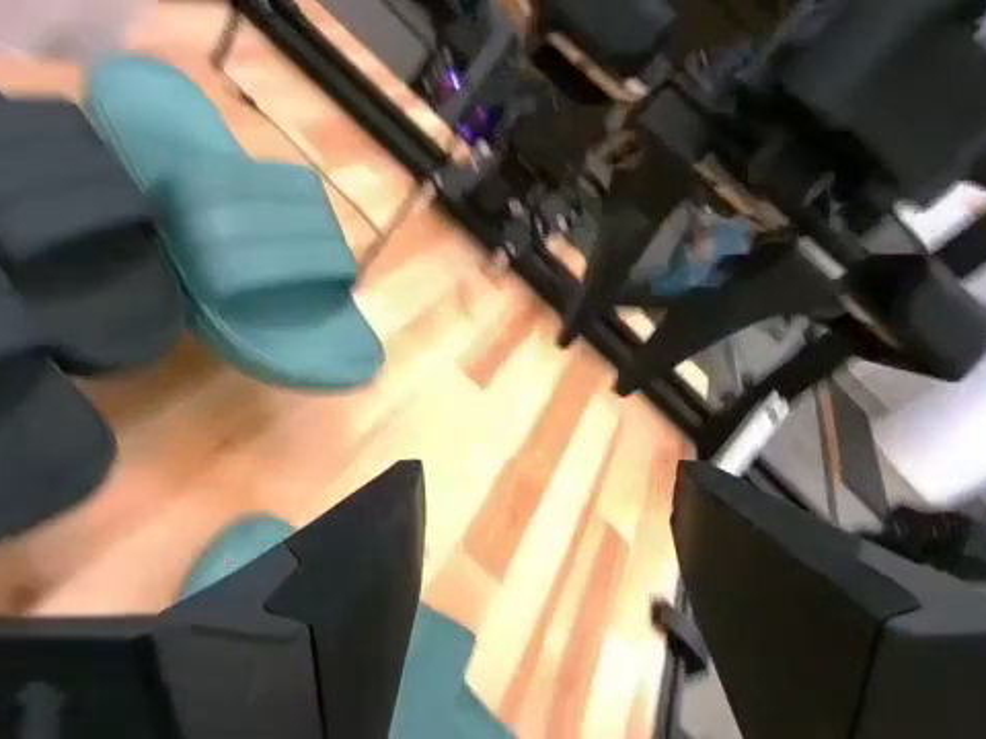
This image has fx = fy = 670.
[request] If a wipe transition reveals the image starting from the right edge, is the gripper revealed after or before the teal slide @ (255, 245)?
(A) after
(B) before
[reply] (B) before
[request] Compared with the spot now at the image centre, does the teal slide slip out of the picture earlier or later when the camera turns left?
(A) later
(B) earlier
[reply] (A) later
